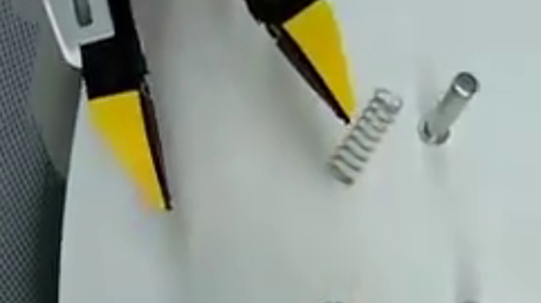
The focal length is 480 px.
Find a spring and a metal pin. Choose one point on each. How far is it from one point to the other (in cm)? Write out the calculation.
Spring: at (349, 160), depth ≈ 24.1 cm
Metal pin: at (434, 129), depth ≈ 23.7 cm
Difference in the image plane ≈ 4.6 cm
Depth difference = 24.1 − 23.7 = 0.4 cm
Total distance = √(difference in the image plane² + depth difference²) = √(4.6² + 0.4²) = 4.6 cm
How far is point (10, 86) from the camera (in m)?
0.233
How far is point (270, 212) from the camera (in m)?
0.232
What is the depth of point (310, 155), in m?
0.244
